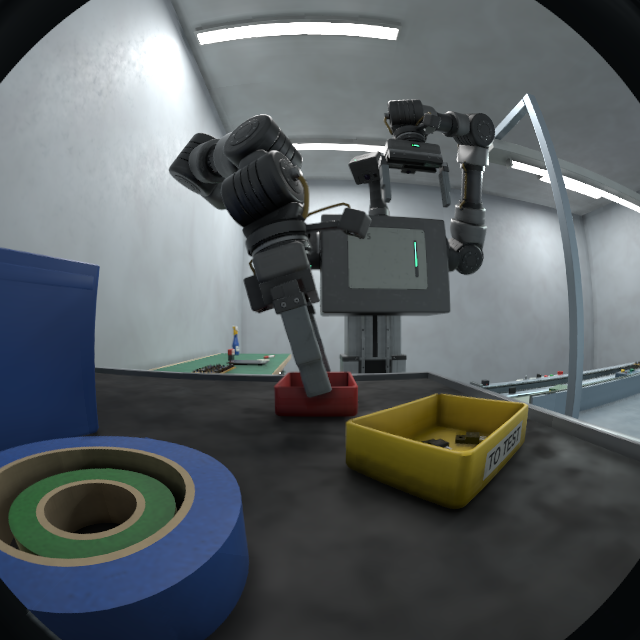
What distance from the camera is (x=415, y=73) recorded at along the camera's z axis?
5.290 ft

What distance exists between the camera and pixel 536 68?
124.0 cm

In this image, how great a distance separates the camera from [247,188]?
28.8cm

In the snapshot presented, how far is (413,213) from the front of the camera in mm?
3431

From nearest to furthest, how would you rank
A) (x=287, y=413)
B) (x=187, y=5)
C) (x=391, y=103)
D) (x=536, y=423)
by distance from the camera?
1. (x=536, y=423)
2. (x=287, y=413)
3. (x=391, y=103)
4. (x=187, y=5)

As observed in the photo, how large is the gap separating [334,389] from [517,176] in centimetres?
394.7

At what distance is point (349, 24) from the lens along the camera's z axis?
117.6 centimetres

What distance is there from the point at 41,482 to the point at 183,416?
7.10 inches

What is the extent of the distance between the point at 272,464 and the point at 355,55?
229.2 cm

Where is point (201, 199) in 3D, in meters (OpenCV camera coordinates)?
(-0.851, -0.866, 1.969)

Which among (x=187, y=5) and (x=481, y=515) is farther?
(x=187, y=5)

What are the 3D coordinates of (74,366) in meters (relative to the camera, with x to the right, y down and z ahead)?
(-0.169, 0.032, 0.161)

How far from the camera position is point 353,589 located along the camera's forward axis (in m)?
0.065

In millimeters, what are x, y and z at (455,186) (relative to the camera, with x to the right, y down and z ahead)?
(1731, -1705, 3390)

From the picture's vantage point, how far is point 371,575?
2.80 inches

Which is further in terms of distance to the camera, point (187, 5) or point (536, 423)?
point (187, 5)

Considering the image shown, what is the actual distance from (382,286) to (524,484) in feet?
2.267

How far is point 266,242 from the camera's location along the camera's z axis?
0.948 feet

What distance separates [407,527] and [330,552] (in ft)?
0.107

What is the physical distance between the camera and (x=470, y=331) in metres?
3.397

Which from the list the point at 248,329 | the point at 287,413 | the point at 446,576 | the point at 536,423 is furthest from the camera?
the point at 248,329

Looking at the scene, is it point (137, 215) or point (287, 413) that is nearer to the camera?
point (287, 413)

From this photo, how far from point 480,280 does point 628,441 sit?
150.57 inches
